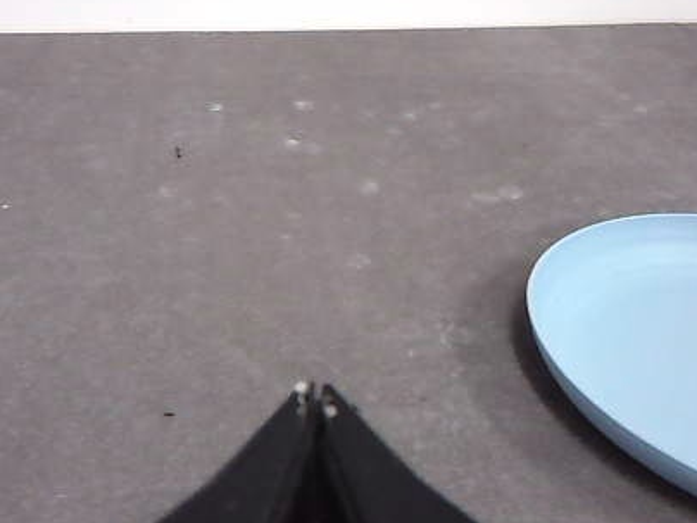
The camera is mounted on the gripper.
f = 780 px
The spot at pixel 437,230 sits 43.6 centimeters from the camera.
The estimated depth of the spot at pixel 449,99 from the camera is 61.1 centimeters.
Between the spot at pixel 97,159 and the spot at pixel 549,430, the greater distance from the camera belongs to the spot at pixel 97,159.
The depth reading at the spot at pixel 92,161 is 48.4 centimeters.
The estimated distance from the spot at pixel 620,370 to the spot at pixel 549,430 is 4.9 centimeters.
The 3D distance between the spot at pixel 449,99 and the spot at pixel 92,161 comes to 27.7 centimeters.
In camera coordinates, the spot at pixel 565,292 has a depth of 36.8 centimeters.
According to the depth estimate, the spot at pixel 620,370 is 33.2 centimeters from the camera.
